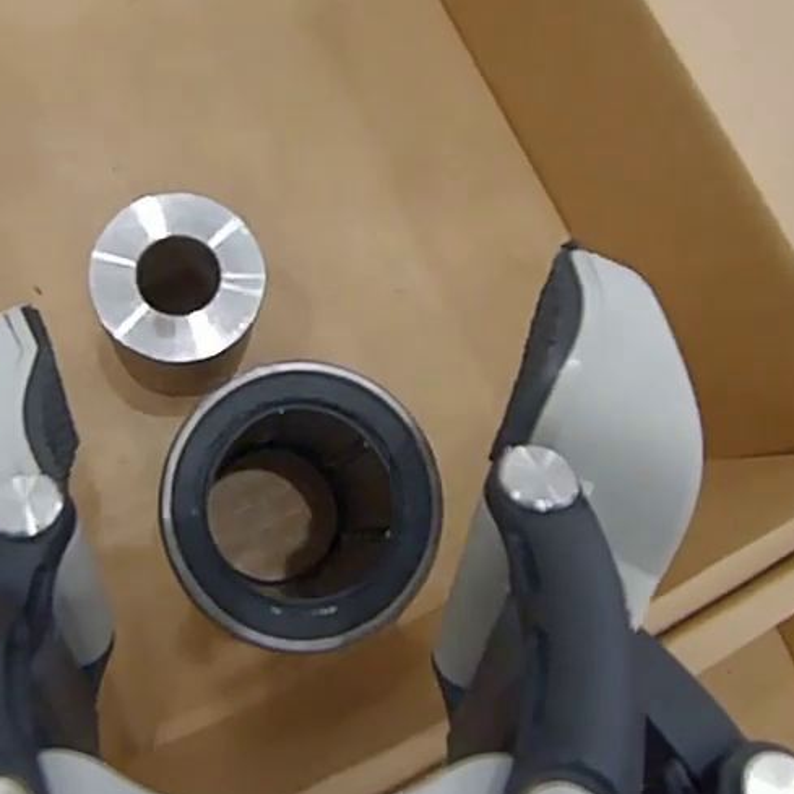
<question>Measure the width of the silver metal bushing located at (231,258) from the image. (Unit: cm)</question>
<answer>3.8cm</answer>
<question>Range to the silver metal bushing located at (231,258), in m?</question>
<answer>0.168m</answer>
